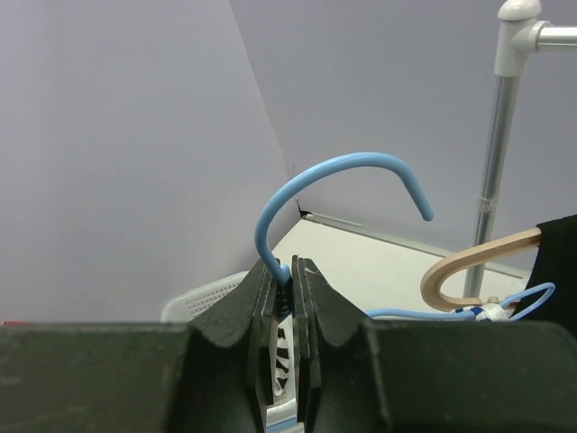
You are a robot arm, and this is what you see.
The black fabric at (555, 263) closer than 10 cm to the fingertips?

No

